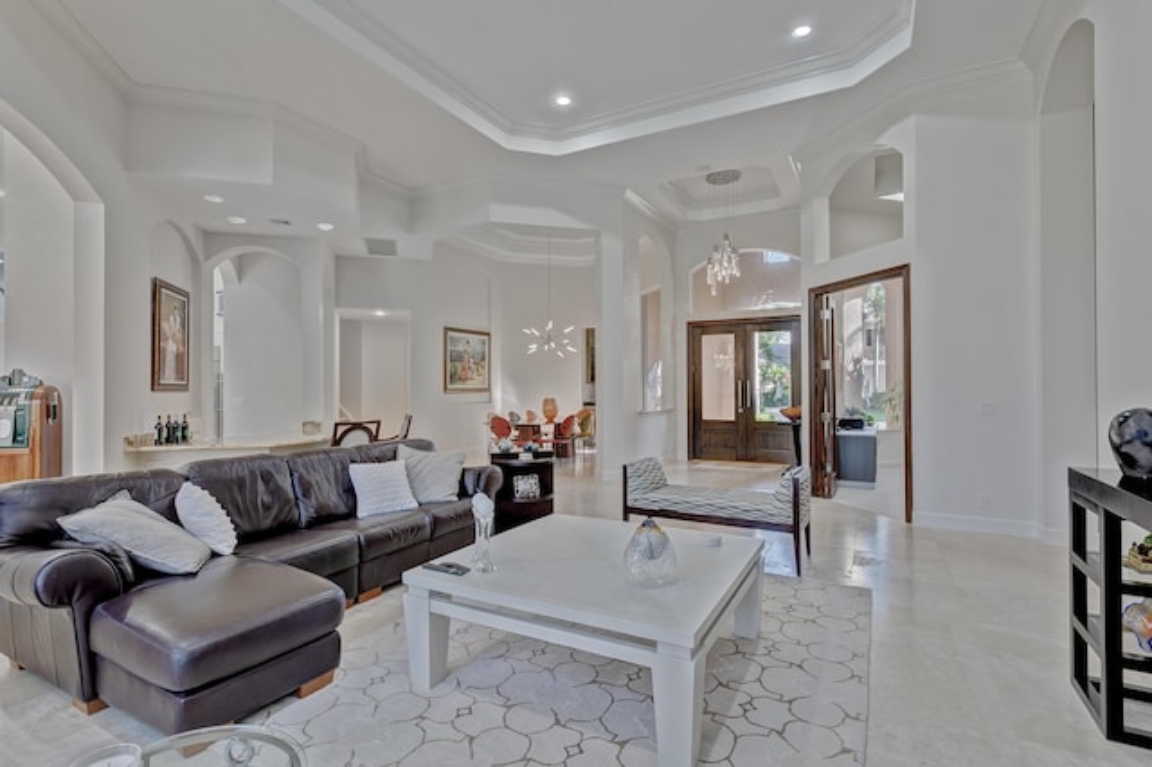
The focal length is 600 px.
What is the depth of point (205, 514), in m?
2.969
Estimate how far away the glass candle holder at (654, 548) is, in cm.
246.7
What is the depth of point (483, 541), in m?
2.713
